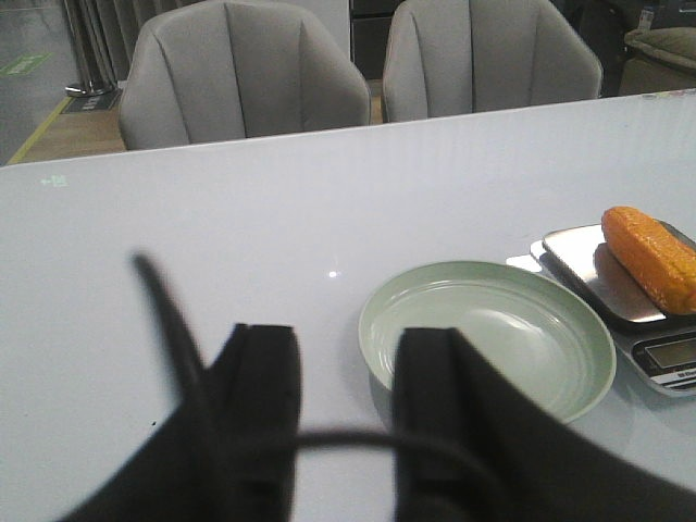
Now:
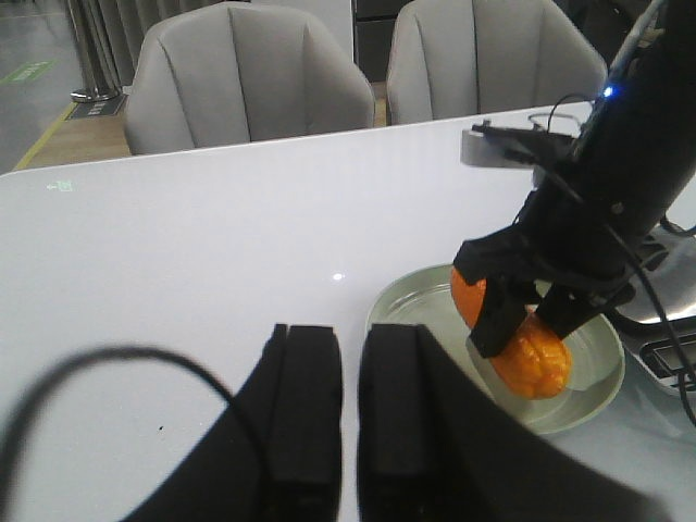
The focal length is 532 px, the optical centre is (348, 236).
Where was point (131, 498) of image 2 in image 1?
hidden
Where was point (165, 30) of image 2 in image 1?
[161, 25]
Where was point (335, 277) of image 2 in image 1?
[330, 275]
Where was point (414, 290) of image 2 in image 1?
[407, 288]
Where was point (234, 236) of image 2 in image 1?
[228, 232]
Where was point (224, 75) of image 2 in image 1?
[220, 71]
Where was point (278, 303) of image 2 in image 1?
[271, 301]
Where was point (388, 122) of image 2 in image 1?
[384, 120]
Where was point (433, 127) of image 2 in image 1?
[428, 125]
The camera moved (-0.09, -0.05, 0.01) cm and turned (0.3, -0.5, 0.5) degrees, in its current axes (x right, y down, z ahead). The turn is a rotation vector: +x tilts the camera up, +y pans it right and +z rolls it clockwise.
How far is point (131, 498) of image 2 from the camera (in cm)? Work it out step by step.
In image 1: hidden, so can't triangulate
Estimated depth ≈ 35.3 cm
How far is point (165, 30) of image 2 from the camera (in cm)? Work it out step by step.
In image 1: (161, 25)
Lens distortion: small
With the camera's turn undone = (161, 25) rotated by (-0.3, 0.5, -0.5) degrees = (165, 30)
Disparity in x = 165 - 165 = 0 px, too small to triangulate
Estimated depth ≈ 106.4 cm
